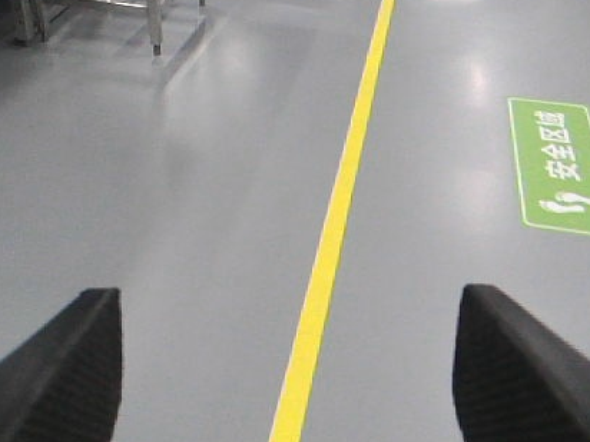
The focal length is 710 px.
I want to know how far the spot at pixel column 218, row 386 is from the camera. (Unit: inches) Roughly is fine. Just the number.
55
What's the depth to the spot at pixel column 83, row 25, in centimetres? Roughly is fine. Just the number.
287
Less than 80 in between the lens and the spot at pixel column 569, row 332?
yes
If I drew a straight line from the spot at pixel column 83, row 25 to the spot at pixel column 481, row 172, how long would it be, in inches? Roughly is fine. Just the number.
69
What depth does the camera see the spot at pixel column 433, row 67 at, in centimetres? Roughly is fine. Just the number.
266
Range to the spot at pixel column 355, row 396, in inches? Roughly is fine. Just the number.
55
